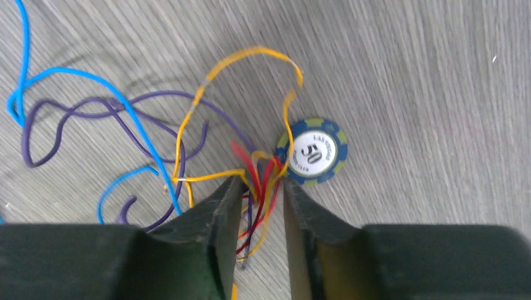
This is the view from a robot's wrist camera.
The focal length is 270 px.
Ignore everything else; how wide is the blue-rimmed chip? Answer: 3.1 cm
